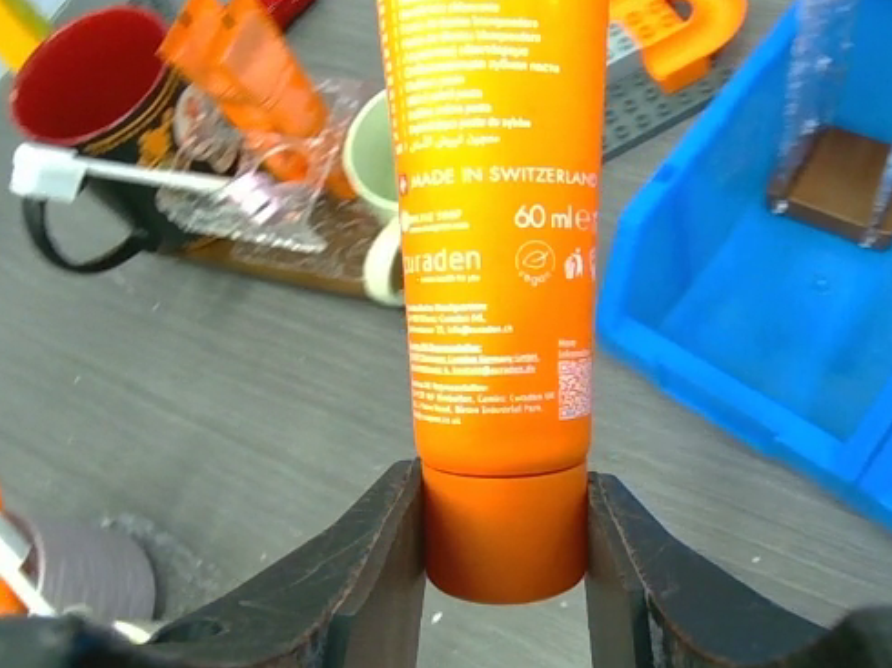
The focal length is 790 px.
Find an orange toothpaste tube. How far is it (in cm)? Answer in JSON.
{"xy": [494, 193], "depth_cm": 11.6}
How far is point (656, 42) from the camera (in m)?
0.519
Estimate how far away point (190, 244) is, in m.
0.525
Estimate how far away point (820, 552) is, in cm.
40.3
